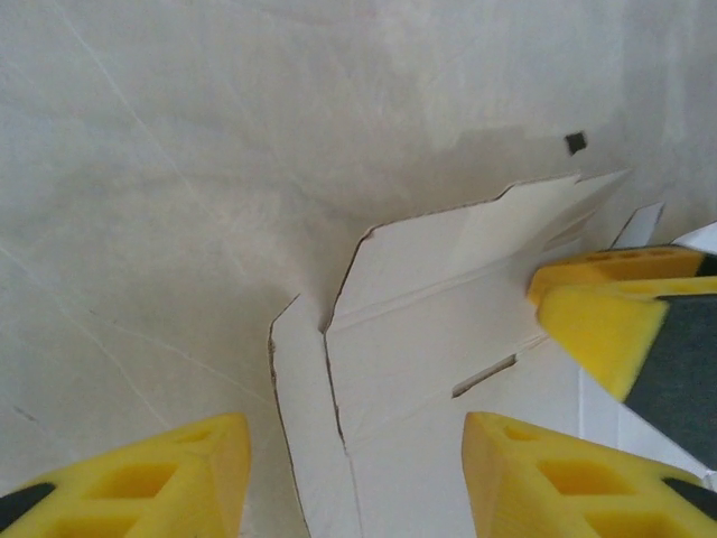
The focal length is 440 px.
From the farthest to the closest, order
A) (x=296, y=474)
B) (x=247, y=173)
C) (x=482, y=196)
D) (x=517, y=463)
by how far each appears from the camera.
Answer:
(x=482, y=196) > (x=296, y=474) > (x=247, y=173) > (x=517, y=463)

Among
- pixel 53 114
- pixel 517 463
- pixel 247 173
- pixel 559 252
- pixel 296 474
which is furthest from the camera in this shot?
pixel 559 252

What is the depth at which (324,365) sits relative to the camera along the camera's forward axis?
0.450 feet

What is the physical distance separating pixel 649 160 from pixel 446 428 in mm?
188

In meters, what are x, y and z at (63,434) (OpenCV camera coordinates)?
(-0.066, 0.038, 0.100)

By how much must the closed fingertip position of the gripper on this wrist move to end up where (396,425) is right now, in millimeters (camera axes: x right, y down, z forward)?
(15, 21, 65)

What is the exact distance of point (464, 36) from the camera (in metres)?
0.151

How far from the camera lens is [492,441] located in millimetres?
76

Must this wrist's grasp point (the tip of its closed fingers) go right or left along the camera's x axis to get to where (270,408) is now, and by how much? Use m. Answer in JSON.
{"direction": "left", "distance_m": 0.025}

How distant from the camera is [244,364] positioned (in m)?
0.122

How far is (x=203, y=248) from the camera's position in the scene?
0.367 ft

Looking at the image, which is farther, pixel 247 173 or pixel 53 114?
pixel 247 173

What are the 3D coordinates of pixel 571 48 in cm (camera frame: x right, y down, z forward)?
(9.4, -9.5, 18.6)

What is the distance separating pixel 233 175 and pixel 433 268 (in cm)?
7.5

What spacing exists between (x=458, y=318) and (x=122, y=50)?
135mm

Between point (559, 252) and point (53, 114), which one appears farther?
point (559, 252)

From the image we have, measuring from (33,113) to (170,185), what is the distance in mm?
30

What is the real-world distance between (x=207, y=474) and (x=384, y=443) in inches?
3.89

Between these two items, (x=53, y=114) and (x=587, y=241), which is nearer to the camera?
(x=53, y=114)

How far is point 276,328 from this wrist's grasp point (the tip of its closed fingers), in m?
0.044

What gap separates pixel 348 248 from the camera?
0.448ft

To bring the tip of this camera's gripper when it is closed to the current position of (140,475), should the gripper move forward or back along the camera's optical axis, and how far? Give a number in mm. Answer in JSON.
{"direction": "back", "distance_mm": 21}

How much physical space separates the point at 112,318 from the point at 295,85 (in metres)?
0.076

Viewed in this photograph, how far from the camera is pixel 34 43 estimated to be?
0.287ft

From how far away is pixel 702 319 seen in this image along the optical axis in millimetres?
125

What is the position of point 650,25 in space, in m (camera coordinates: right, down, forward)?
(0.151, -0.124, 0.220)

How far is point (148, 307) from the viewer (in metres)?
0.106
